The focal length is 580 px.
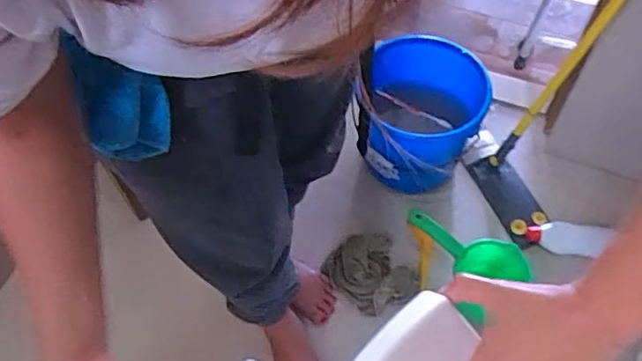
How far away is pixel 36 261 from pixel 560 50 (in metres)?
1.352

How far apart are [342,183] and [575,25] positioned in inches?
32.36

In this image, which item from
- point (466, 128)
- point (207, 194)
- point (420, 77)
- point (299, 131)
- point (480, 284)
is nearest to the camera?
point (480, 284)

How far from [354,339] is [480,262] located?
27.6 centimetres

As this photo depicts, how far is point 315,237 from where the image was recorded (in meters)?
1.189

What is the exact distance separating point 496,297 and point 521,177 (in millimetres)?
968

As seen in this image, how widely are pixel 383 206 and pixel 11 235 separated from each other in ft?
2.904

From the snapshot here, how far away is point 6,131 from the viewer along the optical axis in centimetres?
41.8

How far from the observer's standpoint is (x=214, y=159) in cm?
63.2

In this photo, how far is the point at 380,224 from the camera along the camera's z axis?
48.43 inches

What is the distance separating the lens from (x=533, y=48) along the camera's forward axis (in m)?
1.484

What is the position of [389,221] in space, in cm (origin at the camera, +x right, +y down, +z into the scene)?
(14.4, 8.6, 123.0)

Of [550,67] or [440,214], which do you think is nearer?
[440,214]

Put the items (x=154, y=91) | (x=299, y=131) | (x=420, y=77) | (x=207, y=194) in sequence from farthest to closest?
(x=420, y=77), (x=299, y=131), (x=207, y=194), (x=154, y=91)

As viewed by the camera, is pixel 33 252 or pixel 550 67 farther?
pixel 550 67

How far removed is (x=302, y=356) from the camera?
105.4cm

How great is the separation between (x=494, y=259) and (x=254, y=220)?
55.8cm

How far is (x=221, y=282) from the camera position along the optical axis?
72.8 cm

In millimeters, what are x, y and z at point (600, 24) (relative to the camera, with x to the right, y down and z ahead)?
(462, -259, 968)

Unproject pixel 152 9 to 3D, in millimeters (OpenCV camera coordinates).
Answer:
(-78, -79, 270)

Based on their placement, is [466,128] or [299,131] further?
[466,128]

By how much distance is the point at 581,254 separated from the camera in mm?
1135

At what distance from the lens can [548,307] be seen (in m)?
0.392
